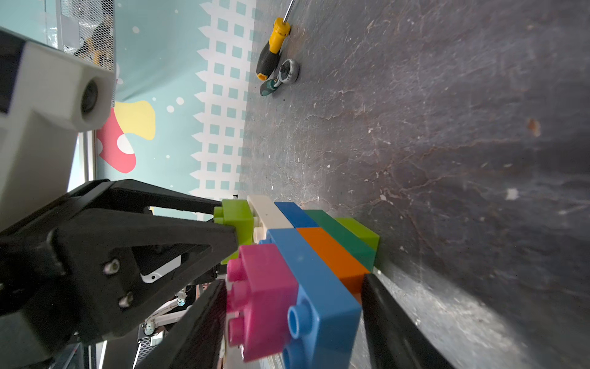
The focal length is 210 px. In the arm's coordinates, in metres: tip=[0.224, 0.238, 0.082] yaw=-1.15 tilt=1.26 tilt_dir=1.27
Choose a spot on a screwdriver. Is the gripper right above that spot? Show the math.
Screwdriver: at (269, 54)
Where the gripper would land: (404, 281)
Gap right in the image ≈ -0.200 m
Gap up in the image ≈ 0.299 m
Image right, in the arm's axes = (cos(yaw), sin(yaw)) = (cos(-1.15), sin(-1.15)) = (0.408, -0.913)
Image up, in the arm's axes = (-sin(yaw), cos(yaw)) = (0.913, 0.408)
Move = gap right * image right + gap up * image up = -0.200 * (0.408, -0.913) + 0.299 * (0.913, 0.408) = (0.191, 0.305) m
Goal = tip + move = (0.224, 0.238) + (0.191, 0.305) = (0.415, 0.543) m
Distance to move = sqrt(0.191^2 + 0.305^2) = 0.360 m
Lined up (within 0.02 m)? 0.360 >= 0.02, so no
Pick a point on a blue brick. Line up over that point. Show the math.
Blue brick: at (300, 219)
Where the gripper would land: (404, 281)
Gap right in the image ≈ -0.038 m
Gap up in the image ≈ 0.035 m
Image right, in the arm's axes = (cos(yaw), sin(yaw)) = (cos(-1.15), sin(-1.15)) = (0.408, -0.913)
Image up, in the arm's axes = (-sin(yaw), cos(yaw)) = (0.913, 0.408)
Move = gap right * image right + gap up * image up = -0.038 * (0.408, -0.913) + 0.035 * (0.913, 0.408) = (0.016, 0.049) m
Goal = tip + move = (0.224, 0.238) + (0.016, 0.049) = (0.240, 0.287) m
Distance to move = sqrt(0.016^2 + 0.049^2) = 0.052 m
Lined up to begin with (within 0.02 m)? 0.052 >= 0.02, so no
